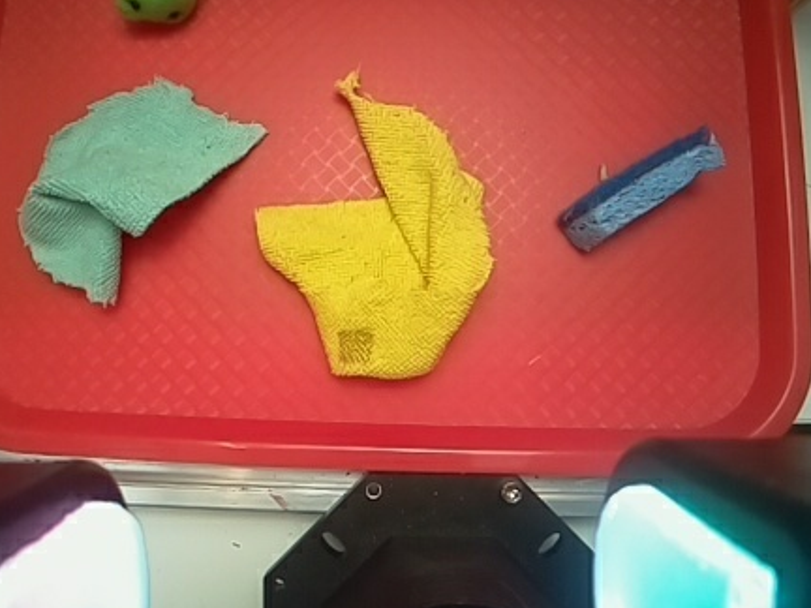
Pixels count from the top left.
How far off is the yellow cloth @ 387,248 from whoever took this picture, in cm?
27.8 cm
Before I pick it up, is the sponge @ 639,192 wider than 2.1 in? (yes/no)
No
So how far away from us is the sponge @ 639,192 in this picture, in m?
0.260 m
